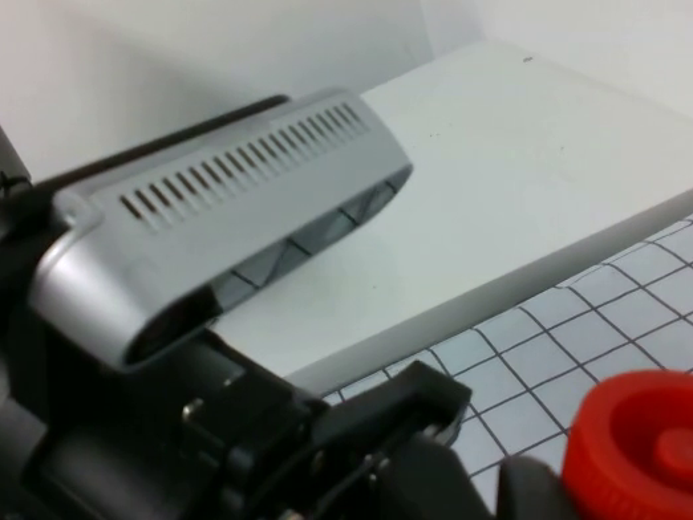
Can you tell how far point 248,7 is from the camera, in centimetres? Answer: ~115.4cm
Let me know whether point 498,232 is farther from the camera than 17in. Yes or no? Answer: yes
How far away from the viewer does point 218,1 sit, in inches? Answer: ~44.8in
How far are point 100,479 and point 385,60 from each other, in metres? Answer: ~1.133m
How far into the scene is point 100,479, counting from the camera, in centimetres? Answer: ~18.4cm
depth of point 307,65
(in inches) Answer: ~48.0in
